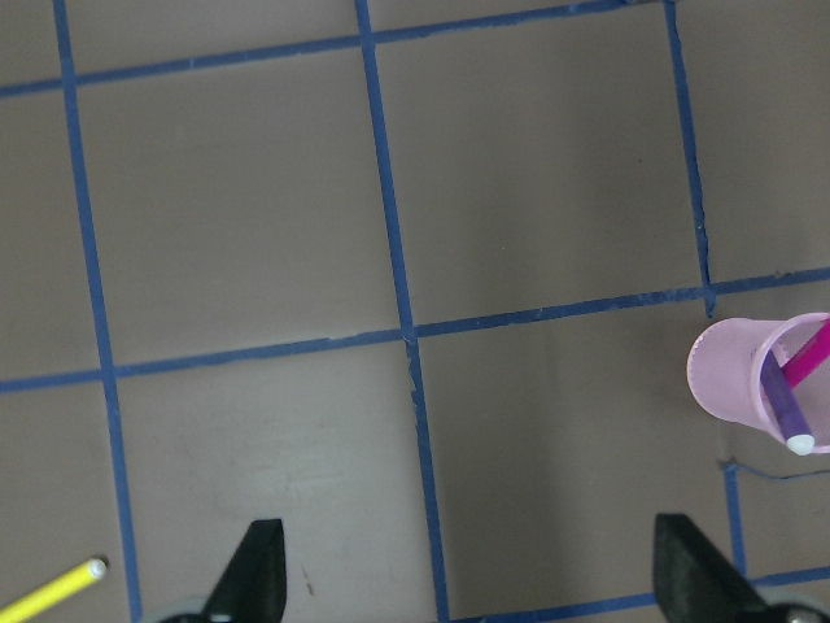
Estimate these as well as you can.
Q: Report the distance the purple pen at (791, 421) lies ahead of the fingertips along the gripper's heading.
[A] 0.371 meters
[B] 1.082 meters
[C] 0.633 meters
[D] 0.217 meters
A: D
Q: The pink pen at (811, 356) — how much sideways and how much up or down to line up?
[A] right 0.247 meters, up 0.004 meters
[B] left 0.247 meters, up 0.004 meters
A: A
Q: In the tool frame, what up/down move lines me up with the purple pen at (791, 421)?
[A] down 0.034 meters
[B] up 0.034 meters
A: A
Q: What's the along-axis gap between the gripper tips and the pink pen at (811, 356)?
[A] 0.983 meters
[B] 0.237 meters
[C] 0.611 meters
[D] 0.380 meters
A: B
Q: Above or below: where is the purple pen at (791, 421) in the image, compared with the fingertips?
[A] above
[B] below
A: A
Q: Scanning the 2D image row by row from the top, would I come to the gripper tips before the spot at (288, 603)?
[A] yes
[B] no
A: A
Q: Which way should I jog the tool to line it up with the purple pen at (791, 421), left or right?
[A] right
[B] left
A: A
